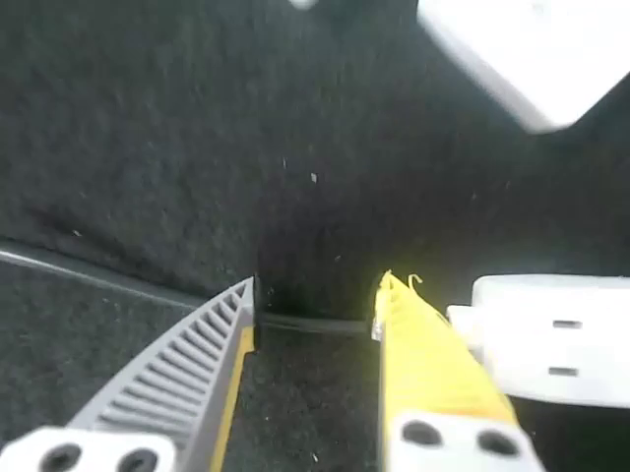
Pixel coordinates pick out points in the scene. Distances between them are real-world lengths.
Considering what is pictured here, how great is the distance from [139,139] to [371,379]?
0.306 feet

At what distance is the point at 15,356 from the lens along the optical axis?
0.420 feet

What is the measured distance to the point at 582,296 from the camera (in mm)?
109

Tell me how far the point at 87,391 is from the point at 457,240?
11.3 cm

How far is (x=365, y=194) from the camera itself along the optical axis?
124 mm

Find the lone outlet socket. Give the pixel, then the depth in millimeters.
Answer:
[551, 339], 109 millimeters

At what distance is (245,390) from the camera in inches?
5.05

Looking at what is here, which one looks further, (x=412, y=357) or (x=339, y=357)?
(x=339, y=357)

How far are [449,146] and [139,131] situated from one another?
0.085 meters

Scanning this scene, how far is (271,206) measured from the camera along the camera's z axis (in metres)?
0.124

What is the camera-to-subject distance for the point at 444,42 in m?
0.118

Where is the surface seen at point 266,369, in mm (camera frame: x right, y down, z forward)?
(-11, 40, 128)

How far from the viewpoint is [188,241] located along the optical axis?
4.92 inches

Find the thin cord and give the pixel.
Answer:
(305,323)

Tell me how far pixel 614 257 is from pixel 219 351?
110 mm

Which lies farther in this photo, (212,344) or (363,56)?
(363,56)

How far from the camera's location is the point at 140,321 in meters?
0.127

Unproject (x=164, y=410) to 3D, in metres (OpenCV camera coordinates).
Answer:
(-0.025, 0.032, 0.080)
